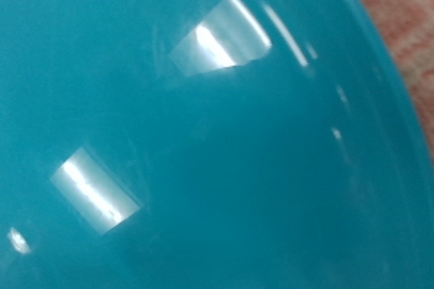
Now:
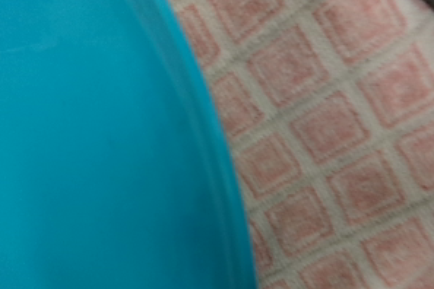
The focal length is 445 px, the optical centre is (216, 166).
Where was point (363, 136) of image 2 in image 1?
out of view
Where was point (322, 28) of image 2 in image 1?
out of view
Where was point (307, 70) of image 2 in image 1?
out of view
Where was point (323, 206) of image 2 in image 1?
out of view
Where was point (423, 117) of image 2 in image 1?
out of view
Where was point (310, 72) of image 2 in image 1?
out of view
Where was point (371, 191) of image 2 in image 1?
out of view
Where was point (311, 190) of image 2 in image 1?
out of view
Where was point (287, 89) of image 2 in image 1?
out of view
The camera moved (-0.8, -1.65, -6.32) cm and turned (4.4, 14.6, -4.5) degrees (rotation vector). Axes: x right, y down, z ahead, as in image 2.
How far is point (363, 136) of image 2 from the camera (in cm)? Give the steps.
Same point in image 1: out of view, so can't triangulate
Depth ≈ 13.0 cm
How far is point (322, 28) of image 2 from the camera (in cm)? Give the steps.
Same point in image 1: out of view, so can't triangulate
Depth ≈ 12.2 cm
